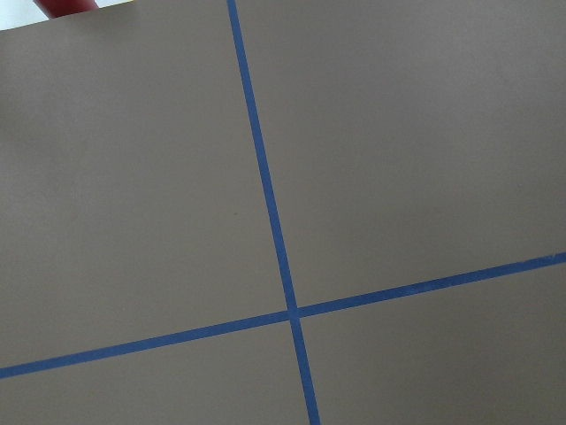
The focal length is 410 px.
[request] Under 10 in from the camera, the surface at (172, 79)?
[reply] no
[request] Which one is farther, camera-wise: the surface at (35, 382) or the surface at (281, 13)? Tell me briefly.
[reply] The surface at (281, 13) is further.
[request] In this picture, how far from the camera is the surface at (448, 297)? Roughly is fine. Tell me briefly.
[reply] Its depth is about 16 in.
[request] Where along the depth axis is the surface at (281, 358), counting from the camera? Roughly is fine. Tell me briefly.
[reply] It's roughly 16 in from the lens.
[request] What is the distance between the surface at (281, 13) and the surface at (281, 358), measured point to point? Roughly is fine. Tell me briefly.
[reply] About 15 in, straight-line.
